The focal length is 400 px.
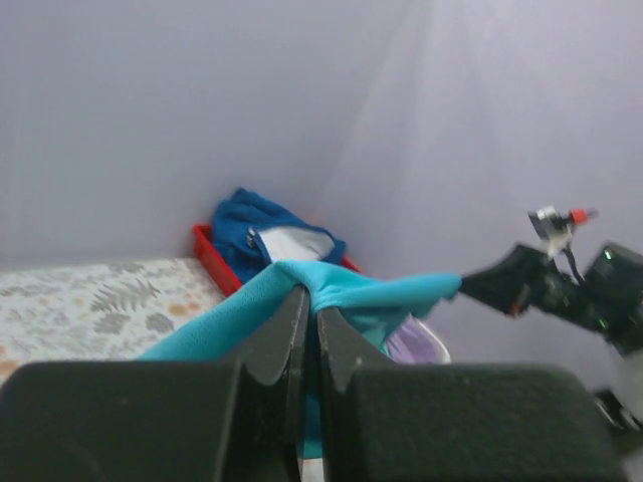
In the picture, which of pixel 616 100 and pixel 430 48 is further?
pixel 430 48

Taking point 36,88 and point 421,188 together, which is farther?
point 421,188

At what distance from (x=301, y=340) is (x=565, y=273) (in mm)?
583

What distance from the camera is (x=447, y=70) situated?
3.291 feet

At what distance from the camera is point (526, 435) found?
0.098ft

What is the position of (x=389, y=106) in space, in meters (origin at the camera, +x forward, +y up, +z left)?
(1.122, 0.393, -0.216)

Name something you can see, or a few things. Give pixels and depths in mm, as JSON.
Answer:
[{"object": "cloth", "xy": [352, 291], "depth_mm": 135}]

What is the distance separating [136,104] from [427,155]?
0.71 metres

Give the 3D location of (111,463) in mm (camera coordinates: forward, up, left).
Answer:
(29, -16, 15)

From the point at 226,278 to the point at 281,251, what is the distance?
0.17 metres

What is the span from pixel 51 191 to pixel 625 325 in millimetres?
984

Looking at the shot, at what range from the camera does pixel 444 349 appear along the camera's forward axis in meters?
1.01

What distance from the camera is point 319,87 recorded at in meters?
1.04

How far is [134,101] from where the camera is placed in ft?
2.52

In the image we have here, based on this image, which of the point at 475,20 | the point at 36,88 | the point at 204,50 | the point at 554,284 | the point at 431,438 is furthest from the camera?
the point at 475,20

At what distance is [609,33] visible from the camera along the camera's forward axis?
772 mm

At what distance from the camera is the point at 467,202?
0.98m

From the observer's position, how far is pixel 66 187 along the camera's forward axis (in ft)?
2.55
